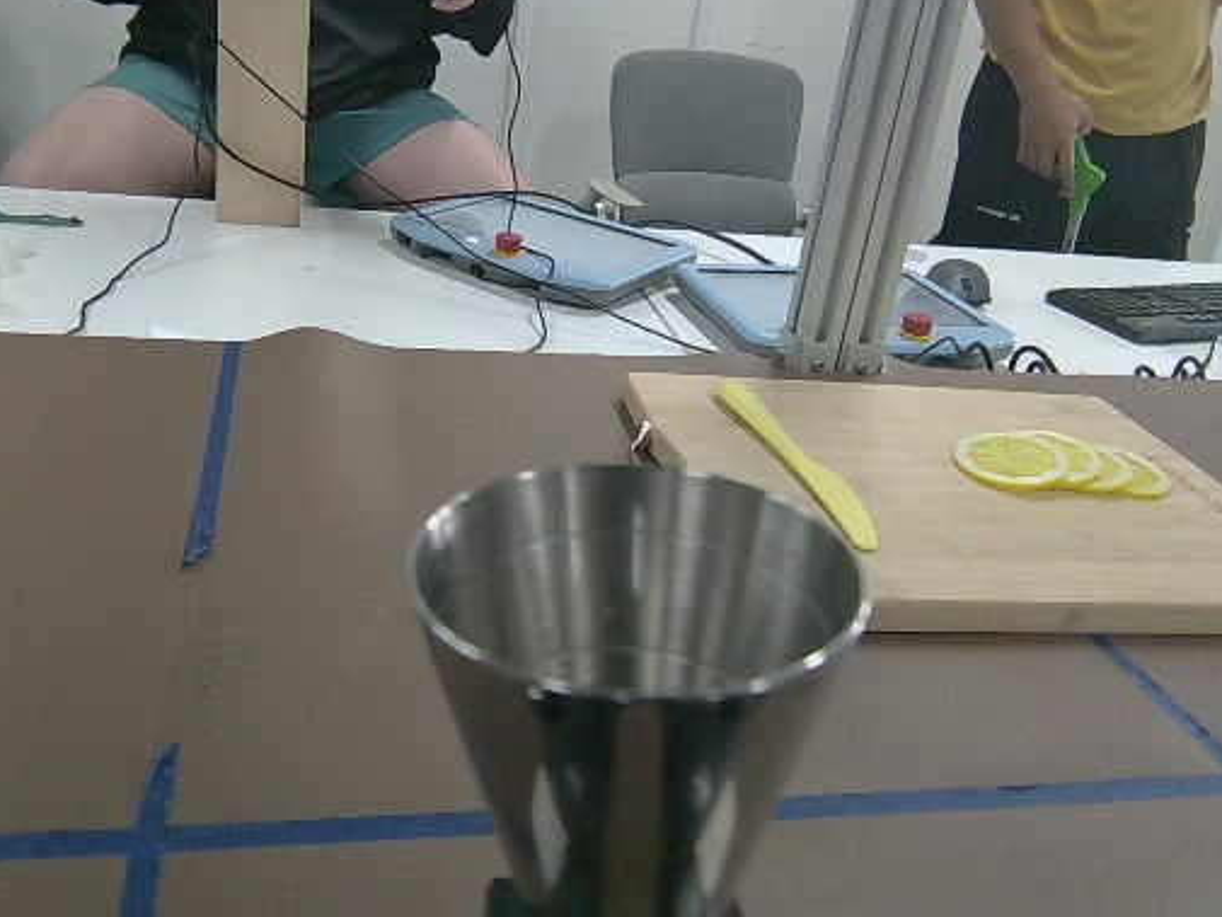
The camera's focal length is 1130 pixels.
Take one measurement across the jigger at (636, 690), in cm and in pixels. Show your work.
True size ~ 3.8 cm
Edges: (444, 690), (821, 690)
Size in the image = 821 - 444 = 377 px
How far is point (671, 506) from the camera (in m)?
0.152
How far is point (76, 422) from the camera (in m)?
0.591
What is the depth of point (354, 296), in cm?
111.3
